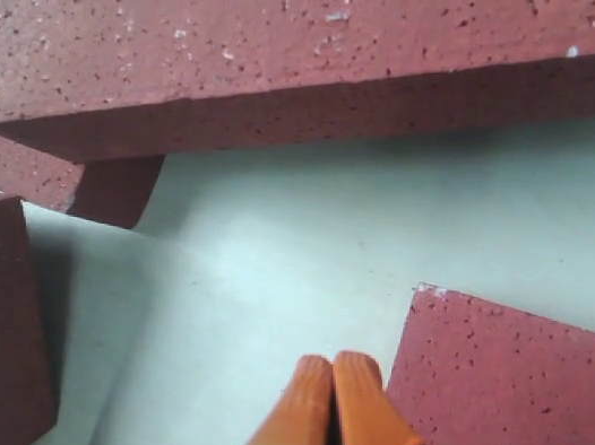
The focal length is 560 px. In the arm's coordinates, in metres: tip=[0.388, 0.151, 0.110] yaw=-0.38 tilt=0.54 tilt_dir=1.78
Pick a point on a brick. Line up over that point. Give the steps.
Brick: pixel (569, 422)
Where the gripper would land: (402, 357)
Offset right in the image ≈ 0.053 m
Offset up in the image ≈ -0.017 m
Image right, in the arm's axes = (cos(yaw), sin(yaw)) = (cos(-0.38), sin(-0.38)) = (0.929, -0.371)
Image up, in the arm's axes = (-sin(yaw), cos(yaw)) = (0.371, 0.929)
Move = offset right × image right + offset up × image up = 0.053 × (0.929, -0.371) + (-0.017) × (0.371, 0.929) = (0.043, -0.035) m
Target = tip + move = (0.388, 0.151) + (0.043, -0.035) = (0.431, 0.116) m
Length of the move = √(0.043² + (-0.035)²) = 0.055 m
Lined up already (within 0.02 m)? 0.055 ≥ 0.02, so no
